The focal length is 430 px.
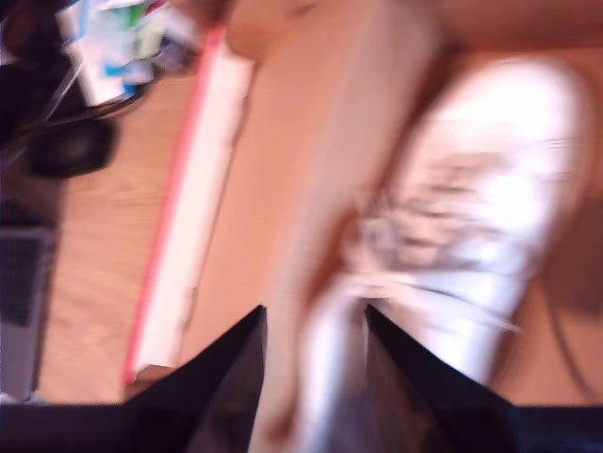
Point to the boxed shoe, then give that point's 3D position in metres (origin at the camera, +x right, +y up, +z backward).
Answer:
[490, 217], at (0.098, 0.005, -0.231)

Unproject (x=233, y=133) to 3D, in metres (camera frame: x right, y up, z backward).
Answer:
(-0.065, 0.082, -0.376)

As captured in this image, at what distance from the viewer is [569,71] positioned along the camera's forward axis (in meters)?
0.257

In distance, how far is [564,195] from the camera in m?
0.252

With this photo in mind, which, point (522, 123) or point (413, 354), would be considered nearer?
point (413, 354)

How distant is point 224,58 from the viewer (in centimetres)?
40.2

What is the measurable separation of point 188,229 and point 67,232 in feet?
0.848

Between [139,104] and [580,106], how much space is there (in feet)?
1.491

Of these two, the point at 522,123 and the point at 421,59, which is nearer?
the point at 522,123

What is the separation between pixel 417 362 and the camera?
0.307 feet

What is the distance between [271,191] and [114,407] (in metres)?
0.192

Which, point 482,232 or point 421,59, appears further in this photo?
point 421,59

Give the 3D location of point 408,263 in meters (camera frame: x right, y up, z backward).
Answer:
(0.058, -0.021, -0.245)

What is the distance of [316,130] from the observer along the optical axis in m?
0.236

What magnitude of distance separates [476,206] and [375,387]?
0.150 m

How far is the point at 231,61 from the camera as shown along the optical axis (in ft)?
1.324

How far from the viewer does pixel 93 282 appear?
0.516m

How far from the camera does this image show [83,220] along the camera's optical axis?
548 mm
